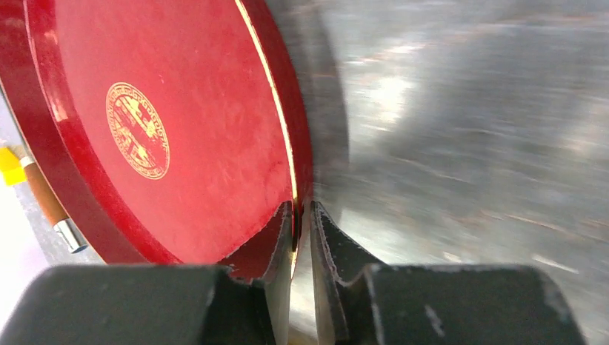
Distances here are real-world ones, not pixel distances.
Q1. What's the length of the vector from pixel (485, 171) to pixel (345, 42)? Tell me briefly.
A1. The distance of pixel (485, 171) from pixel (345, 42) is about 7.0cm.

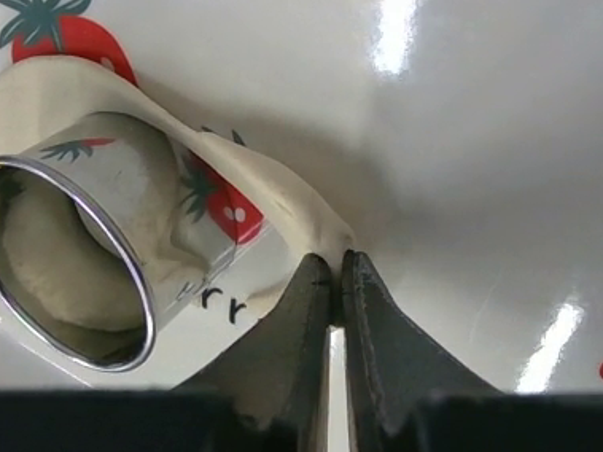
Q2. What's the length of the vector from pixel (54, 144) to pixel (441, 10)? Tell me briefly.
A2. The distance of pixel (54, 144) from pixel (441, 10) is about 9.4cm.

